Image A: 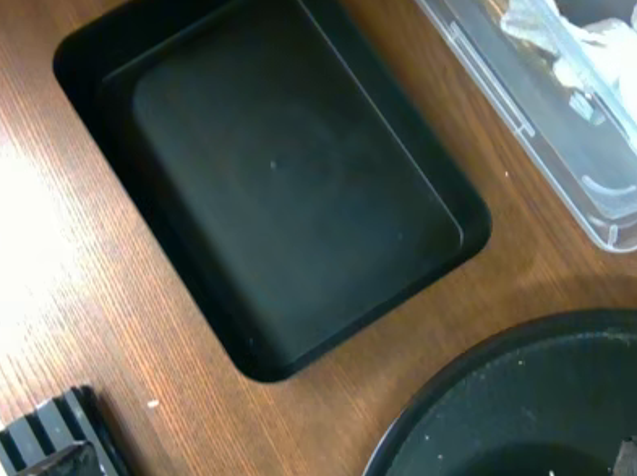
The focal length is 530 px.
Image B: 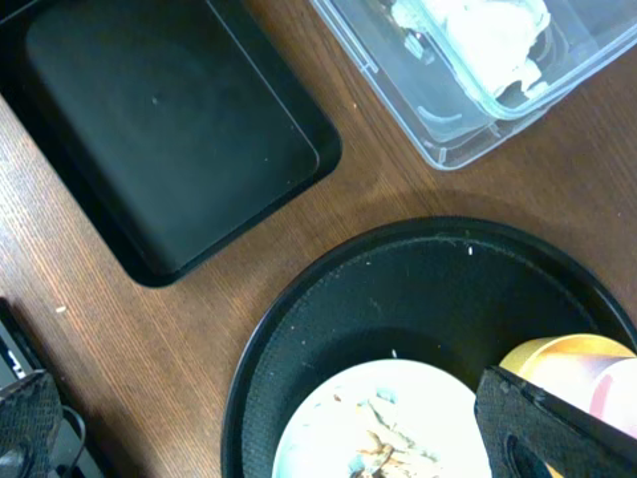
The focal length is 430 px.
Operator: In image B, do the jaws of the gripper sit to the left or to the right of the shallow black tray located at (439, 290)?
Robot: left
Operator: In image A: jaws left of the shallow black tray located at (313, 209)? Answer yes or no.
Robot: no
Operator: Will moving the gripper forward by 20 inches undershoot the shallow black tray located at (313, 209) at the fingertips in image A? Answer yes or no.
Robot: no
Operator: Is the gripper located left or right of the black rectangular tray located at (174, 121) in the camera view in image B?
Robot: right
